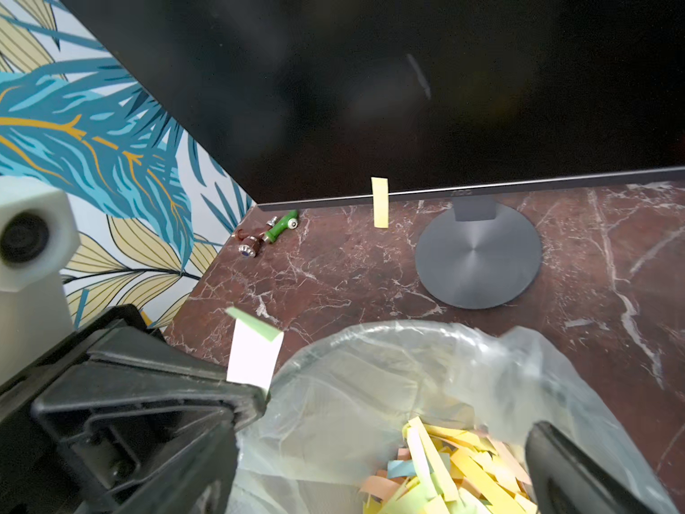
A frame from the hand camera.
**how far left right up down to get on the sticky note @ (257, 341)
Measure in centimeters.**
Left by 5.3 cm, then up by 0.3 cm

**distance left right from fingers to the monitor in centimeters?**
Right by 6.4 cm

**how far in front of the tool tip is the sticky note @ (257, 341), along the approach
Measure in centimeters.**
3.8 cm

